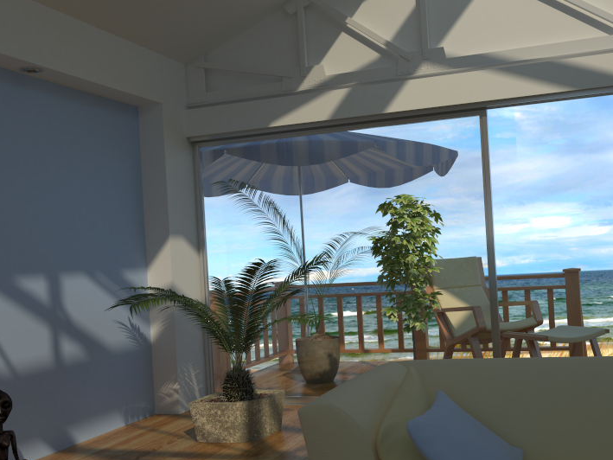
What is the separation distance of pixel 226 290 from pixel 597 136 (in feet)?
25.5

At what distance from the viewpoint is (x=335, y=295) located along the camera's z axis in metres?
5.44

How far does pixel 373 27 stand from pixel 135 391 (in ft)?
9.83

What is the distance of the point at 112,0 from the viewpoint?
4.62 m

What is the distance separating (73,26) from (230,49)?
1.39 m

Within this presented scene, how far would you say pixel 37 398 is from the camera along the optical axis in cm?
439

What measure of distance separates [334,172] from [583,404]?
127 inches

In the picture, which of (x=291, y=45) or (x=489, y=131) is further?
(x=489, y=131)

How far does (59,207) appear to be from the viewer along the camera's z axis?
185 inches

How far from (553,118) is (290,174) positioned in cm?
679

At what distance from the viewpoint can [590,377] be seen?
2.51 meters

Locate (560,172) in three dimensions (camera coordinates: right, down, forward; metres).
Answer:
(3.70, -0.84, 11.08)

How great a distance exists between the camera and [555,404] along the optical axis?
249 centimetres

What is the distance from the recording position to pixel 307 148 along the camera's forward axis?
5531 millimetres

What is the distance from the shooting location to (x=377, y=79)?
207 inches

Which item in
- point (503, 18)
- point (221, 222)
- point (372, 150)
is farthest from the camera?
point (221, 222)

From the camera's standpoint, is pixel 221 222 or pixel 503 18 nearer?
pixel 503 18

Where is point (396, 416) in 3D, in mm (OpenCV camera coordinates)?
(259, 537, 2188)

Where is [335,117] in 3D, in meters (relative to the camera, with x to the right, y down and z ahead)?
(0.20, -0.78, 5.33)

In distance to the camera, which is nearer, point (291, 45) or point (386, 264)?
point (386, 264)

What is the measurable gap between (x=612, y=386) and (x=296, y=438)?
7.75 ft

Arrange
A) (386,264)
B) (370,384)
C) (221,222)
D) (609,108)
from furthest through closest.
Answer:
1. (609,108)
2. (221,222)
3. (386,264)
4. (370,384)

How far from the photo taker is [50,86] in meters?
4.70
